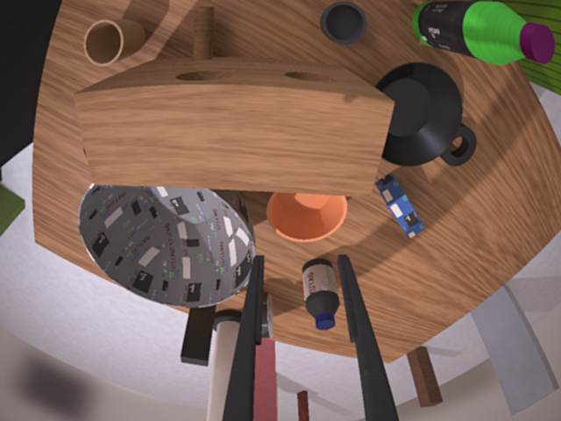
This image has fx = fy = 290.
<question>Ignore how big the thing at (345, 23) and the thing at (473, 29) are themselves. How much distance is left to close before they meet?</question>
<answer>6.4 centimetres</answer>
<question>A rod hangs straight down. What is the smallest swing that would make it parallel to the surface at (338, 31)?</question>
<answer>90°</answer>
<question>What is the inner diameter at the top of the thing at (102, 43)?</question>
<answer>4.4 centimetres</answer>
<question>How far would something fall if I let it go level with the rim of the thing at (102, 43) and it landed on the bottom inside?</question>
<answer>5.4 centimetres</answer>
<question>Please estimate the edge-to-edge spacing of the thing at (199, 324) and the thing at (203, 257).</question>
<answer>11.4 centimetres</answer>
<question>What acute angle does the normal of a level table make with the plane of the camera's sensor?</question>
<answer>53°</answer>
